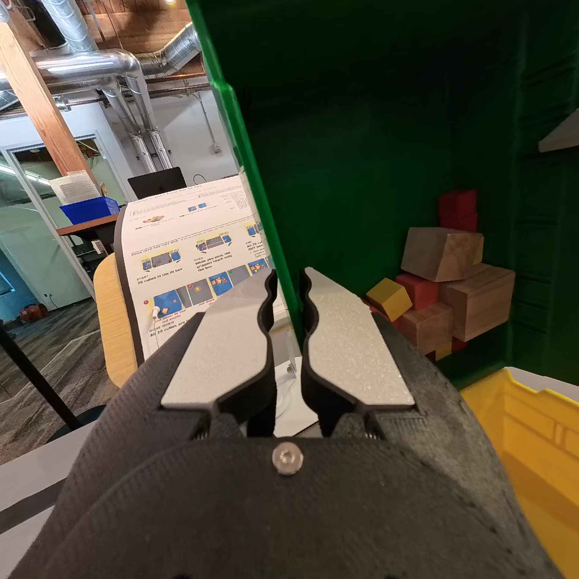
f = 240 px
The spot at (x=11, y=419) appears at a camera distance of 199.1 cm.
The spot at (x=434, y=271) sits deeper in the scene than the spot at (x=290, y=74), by 5.0 cm.
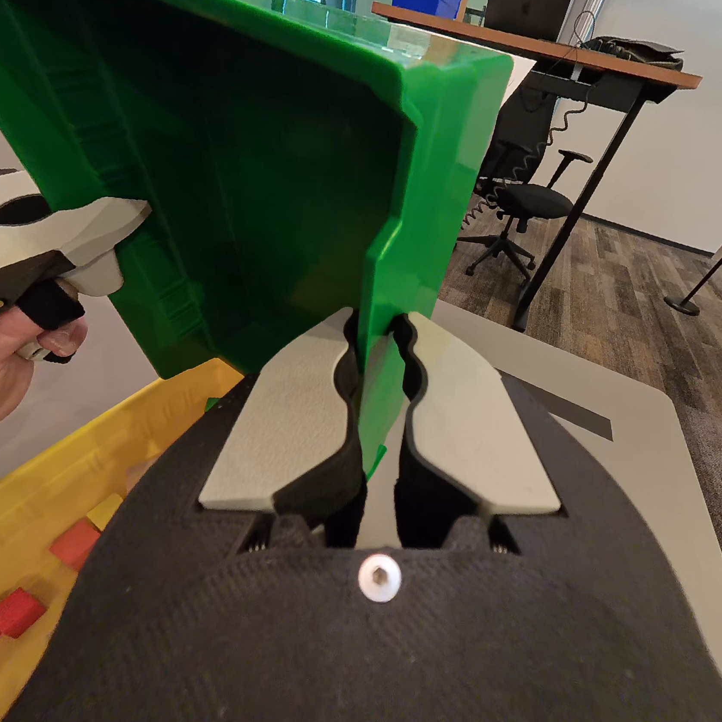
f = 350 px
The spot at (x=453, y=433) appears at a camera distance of 7.7 cm.
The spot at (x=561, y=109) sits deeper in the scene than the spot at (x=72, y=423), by 282.9 cm.
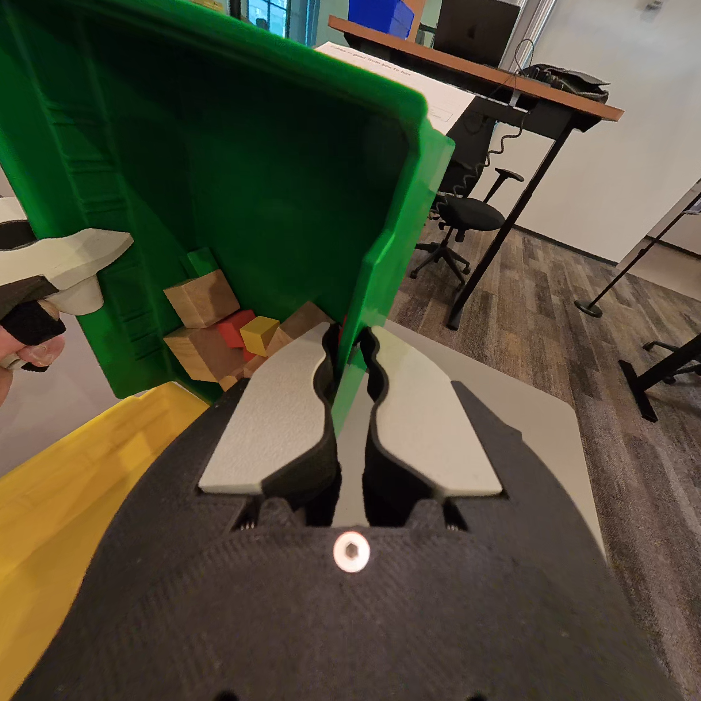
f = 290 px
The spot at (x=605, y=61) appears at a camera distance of 288.3 cm.
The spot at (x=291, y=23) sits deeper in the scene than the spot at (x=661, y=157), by 110.3 cm.
